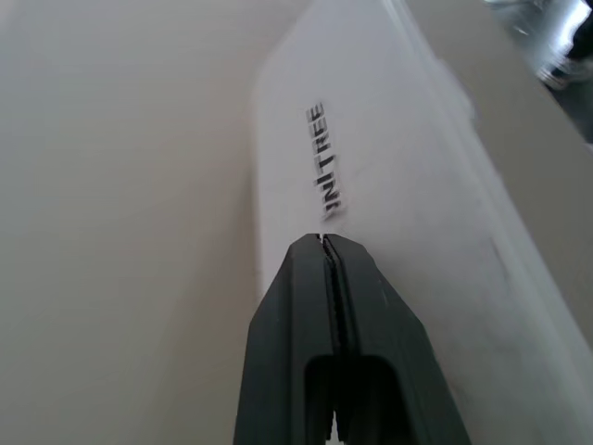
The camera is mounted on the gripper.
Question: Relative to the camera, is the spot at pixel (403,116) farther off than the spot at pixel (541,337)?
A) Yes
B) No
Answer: A

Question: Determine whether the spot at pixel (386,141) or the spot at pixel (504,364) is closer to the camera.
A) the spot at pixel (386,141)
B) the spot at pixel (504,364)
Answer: B

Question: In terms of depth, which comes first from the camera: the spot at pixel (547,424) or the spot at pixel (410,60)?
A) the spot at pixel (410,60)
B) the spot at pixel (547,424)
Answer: B

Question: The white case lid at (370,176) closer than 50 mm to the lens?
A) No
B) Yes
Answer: A

